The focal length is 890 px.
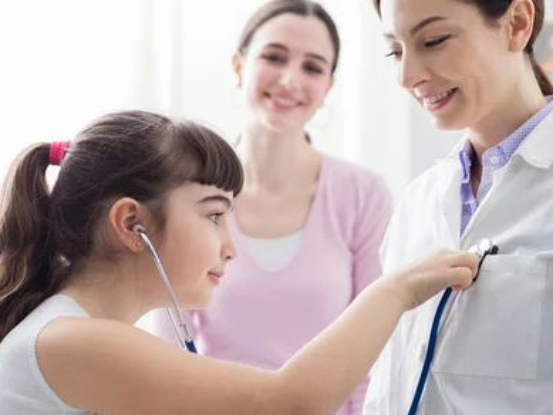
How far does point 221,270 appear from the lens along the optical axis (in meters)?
1.28

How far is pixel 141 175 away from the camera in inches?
48.0

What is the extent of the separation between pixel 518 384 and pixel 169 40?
1.55m

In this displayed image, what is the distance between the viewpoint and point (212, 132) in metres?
1.29

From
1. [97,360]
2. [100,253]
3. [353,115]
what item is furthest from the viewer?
[353,115]

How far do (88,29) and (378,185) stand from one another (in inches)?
32.0

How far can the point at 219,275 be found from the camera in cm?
129

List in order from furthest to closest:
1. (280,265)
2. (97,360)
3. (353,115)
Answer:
(353,115)
(280,265)
(97,360)

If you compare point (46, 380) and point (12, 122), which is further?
point (12, 122)

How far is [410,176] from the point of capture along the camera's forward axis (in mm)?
3001

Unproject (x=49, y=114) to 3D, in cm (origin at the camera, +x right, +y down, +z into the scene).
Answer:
(-53, -22, 210)

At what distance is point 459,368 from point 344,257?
2.51ft

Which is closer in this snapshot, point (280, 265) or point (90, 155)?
point (90, 155)

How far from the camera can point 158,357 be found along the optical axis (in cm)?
105

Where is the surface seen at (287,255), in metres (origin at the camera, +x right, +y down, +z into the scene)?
(0.02, 0.10, 1.91)

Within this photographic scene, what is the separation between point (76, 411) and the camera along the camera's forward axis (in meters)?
1.10

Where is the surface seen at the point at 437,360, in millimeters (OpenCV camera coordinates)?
(220, 209, 1207)

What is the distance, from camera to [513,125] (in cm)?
129

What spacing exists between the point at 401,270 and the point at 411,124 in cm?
189

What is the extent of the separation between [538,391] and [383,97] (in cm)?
197

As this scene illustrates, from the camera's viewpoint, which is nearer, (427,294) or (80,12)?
(427,294)

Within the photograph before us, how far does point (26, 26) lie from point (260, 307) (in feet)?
2.78

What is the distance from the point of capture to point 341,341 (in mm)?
1092
